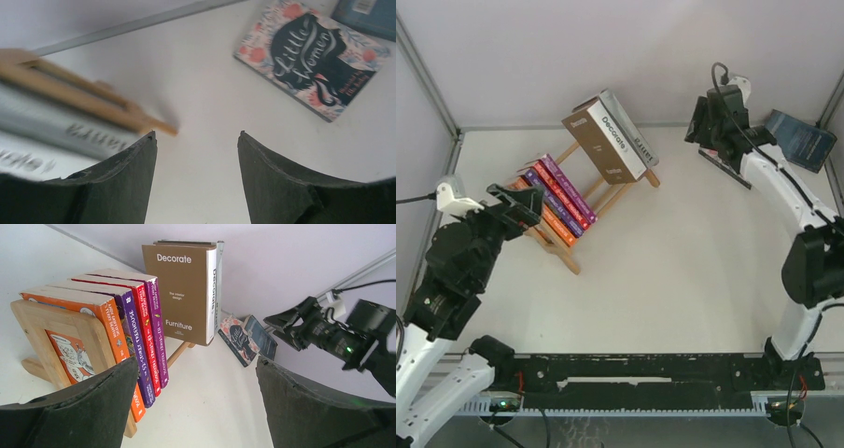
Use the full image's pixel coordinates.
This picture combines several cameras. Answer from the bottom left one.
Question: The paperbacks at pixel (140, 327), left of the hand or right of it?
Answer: Left

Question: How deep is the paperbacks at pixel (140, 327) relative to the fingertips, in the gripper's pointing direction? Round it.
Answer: 11 cm

